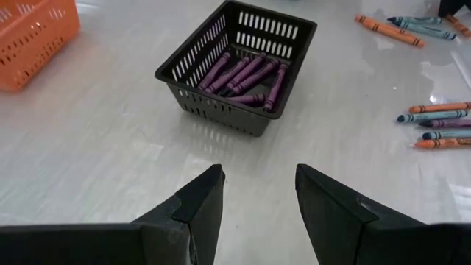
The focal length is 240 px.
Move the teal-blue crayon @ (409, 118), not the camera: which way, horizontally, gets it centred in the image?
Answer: Left.
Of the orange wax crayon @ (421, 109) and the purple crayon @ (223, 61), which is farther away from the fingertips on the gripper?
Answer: The orange wax crayon.
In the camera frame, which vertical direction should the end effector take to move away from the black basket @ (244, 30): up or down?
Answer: Down.
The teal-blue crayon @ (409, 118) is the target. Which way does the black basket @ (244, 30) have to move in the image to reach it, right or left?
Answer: Right.
